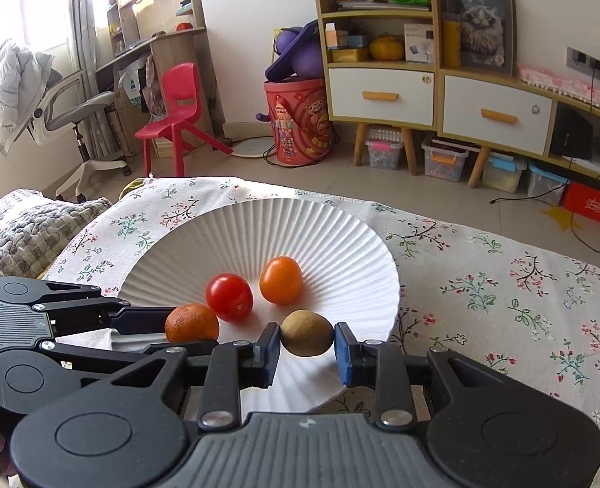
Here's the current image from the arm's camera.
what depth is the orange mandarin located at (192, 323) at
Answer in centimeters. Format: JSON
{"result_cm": 17.2}
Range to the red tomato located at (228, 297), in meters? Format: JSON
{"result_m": 0.205}
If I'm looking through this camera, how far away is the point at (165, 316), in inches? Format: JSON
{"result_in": 7.2}
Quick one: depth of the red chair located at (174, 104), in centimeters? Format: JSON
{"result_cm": 128.2}
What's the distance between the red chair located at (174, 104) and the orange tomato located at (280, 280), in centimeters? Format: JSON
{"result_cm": 141.1}
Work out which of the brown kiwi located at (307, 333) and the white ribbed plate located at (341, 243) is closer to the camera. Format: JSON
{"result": "brown kiwi"}
